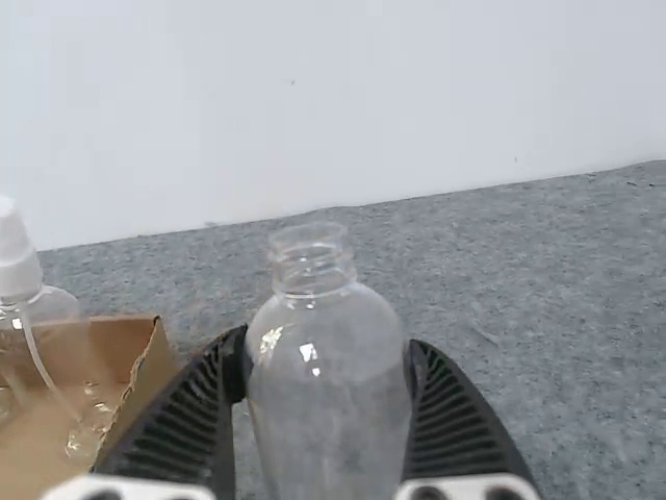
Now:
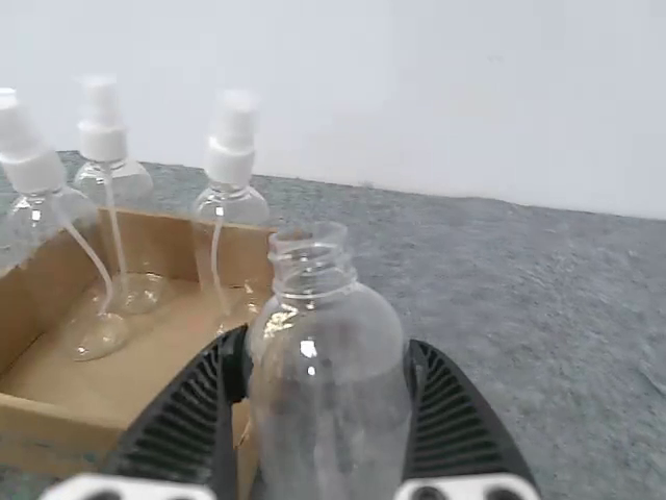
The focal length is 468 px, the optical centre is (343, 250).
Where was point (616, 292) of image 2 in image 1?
[446, 262]
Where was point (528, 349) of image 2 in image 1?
hidden
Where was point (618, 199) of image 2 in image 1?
[437, 180]
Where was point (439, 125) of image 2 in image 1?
[262, 152]
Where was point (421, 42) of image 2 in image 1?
[218, 80]
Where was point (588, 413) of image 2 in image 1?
hidden
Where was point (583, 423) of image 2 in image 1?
hidden
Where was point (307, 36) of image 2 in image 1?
[102, 97]
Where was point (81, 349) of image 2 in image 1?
out of view
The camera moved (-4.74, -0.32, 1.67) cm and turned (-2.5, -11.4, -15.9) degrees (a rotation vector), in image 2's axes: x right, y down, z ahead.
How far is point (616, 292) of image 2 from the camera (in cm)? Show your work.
Match in image 1: (446, 262)
Lens distortion: small
Without the rotation = (446, 262) rotated by (2.5, 11.4, 15.9) degrees = (543, 285)
Shift in x = 543 − 616 = -73 px
Pixels from centre = 543 − 343 = 200 px
Depth = (focal length × move right − pixels from centre × move ahead) / shift = (468 × (-4.74) − 200 × 1.67) / (-73) = (-2218.32 − 334) / (-73) = -2552.32 / (-73) = 35.0 cm
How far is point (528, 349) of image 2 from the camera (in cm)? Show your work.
Match in image 1: hidden, so can't triangulate
Depth ≈ 30.3 cm
